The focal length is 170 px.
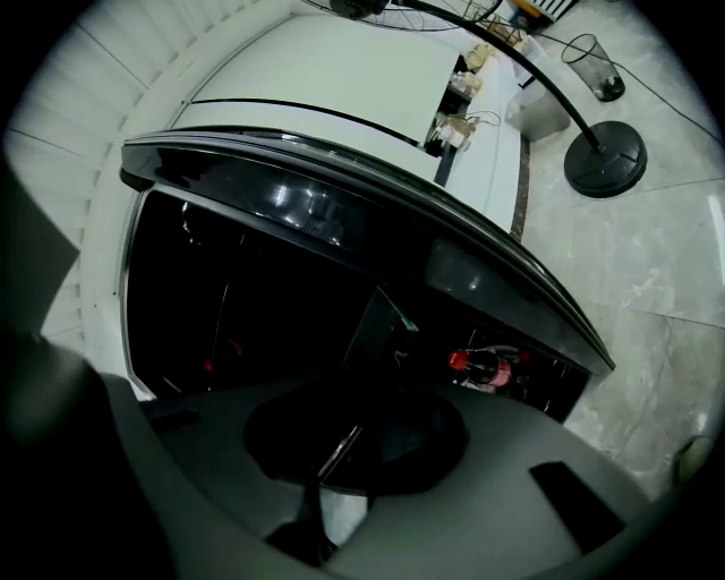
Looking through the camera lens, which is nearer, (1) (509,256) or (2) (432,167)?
(1) (509,256)

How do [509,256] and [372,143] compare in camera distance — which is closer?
[509,256]

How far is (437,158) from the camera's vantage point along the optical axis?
32.21 inches

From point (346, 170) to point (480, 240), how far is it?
86 mm

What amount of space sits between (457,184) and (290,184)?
1070 mm

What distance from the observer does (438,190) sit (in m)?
0.371

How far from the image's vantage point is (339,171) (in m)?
0.080

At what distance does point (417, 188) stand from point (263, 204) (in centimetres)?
38.1

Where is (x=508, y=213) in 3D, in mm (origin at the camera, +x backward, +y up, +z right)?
(-657, 352, 718)

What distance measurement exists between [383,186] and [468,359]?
30.0 centimetres

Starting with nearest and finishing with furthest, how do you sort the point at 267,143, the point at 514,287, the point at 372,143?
the point at 267,143 → the point at 514,287 → the point at 372,143

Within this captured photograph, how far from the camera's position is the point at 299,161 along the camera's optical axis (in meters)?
0.078

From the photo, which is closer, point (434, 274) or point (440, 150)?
point (434, 274)

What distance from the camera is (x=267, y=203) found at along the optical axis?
0.092m

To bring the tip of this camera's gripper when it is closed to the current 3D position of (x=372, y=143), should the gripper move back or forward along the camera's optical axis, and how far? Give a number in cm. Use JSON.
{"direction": "forward", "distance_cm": 68.1}

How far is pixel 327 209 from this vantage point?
0.297 feet

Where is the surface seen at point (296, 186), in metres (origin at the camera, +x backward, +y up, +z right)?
(-0.084, 0.055, -0.037)

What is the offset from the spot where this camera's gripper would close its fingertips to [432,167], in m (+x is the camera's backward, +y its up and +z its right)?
(-0.715, 0.723, 0.403)

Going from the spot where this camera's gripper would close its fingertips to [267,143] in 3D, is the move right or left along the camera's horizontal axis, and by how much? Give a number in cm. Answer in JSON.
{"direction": "left", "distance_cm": 4.8}

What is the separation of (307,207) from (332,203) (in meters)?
0.016

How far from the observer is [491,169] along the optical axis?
2.098ft

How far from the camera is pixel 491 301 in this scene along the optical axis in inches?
4.22

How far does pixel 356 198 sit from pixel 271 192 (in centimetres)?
5.2

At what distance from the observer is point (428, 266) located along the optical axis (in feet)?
0.332

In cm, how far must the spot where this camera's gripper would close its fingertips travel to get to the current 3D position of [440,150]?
132.4

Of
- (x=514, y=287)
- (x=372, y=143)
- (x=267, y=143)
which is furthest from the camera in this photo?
(x=372, y=143)

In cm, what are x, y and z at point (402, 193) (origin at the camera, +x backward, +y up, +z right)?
(-8.4, 4.9, 2.1)
